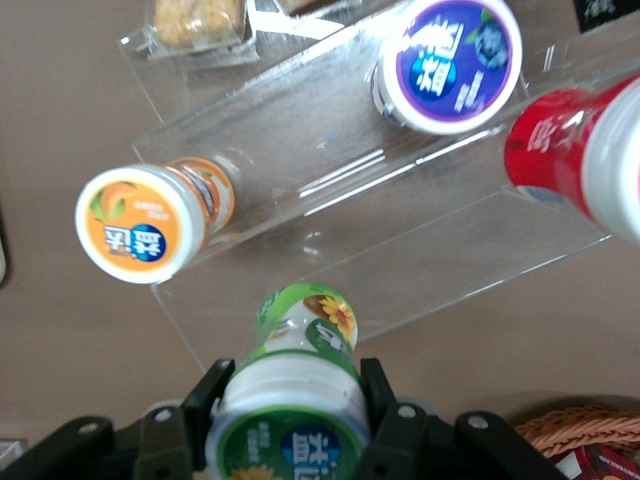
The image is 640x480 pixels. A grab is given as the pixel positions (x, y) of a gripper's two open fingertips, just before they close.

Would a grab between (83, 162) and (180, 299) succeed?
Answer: Yes

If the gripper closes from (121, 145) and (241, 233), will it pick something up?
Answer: Yes

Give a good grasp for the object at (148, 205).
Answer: [[127, 146], [197, 279]]

